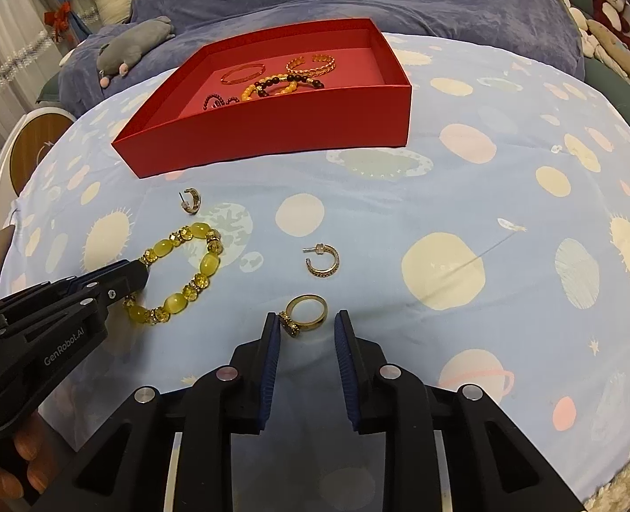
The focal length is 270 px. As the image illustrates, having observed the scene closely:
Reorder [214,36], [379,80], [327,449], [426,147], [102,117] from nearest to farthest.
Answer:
1. [327,449]
2. [426,147]
3. [379,80]
4. [102,117]
5. [214,36]

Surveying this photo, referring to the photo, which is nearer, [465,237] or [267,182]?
[465,237]

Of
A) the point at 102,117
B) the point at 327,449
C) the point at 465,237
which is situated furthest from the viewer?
the point at 102,117

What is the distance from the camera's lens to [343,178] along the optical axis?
0.173 m

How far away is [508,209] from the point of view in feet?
0.470

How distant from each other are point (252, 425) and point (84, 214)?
0.943 ft

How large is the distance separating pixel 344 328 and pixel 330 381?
2.9 cm

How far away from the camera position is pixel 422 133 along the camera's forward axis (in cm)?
18.7

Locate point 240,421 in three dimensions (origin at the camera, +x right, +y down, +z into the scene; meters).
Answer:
(-0.020, 0.046, 0.064)

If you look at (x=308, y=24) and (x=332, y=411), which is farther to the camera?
(x=308, y=24)

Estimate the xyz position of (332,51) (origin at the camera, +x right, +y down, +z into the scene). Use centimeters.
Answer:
(2.6, -28.0, 29.8)

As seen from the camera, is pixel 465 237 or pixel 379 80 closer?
pixel 465 237

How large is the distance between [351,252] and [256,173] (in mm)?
94

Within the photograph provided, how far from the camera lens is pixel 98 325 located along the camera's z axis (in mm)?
88

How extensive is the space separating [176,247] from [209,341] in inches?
2.85

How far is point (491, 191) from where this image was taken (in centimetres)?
15.2

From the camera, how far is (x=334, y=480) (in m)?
0.091

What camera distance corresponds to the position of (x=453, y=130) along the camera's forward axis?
0.186 meters

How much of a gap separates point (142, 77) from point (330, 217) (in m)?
1.112

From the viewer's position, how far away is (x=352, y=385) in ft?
0.263

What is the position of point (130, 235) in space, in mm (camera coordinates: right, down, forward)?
(-146, -16, 182)

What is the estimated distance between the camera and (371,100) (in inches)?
5.86
